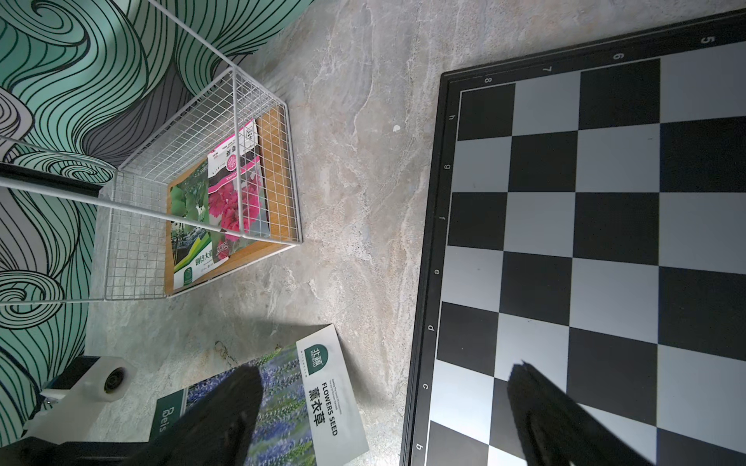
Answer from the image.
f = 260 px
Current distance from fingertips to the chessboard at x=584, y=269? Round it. 15 cm from the fingertips.
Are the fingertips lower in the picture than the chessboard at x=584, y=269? Yes.
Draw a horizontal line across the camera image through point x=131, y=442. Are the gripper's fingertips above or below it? In the camera image, the gripper's fingertips are above point x=131, y=442.
